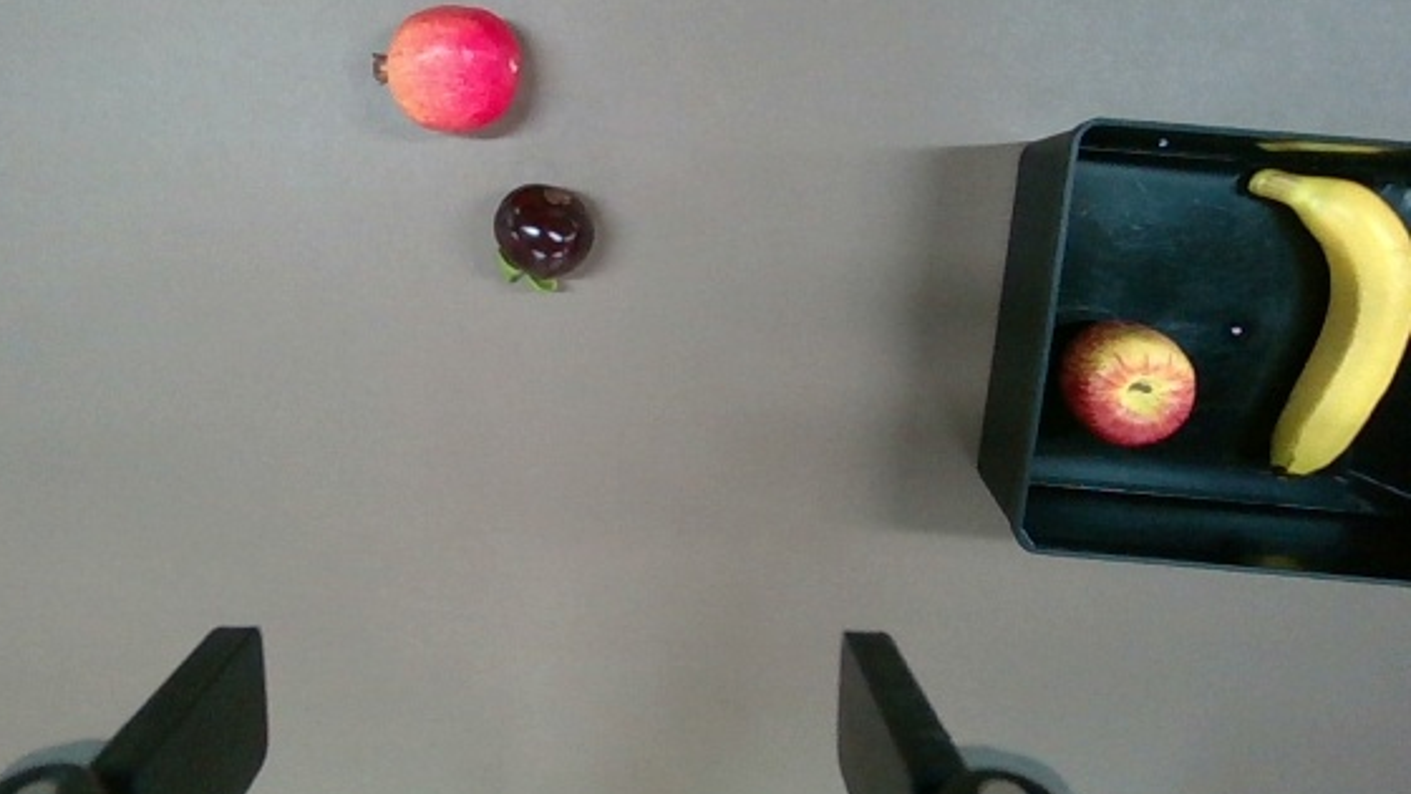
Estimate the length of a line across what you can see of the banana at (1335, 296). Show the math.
Physical size ≈ 16.3 cm
Edges: (1326, 177), (1348, 443)
Size in pixels = √((1348 - 1326)² + (443 - 177)²) = 267 px
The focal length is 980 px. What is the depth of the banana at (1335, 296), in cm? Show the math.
Distance = focal length × physical size / size in pixels = 980 × 16.3 / 267 = 59.8 cm
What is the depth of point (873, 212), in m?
0.62
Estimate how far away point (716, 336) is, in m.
0.64
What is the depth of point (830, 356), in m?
0.64
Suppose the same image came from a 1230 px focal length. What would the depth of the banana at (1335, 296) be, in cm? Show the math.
Distance = focal length × physical size / size in pixels = 1230 × 16.3 / 267 = 75.1 cm
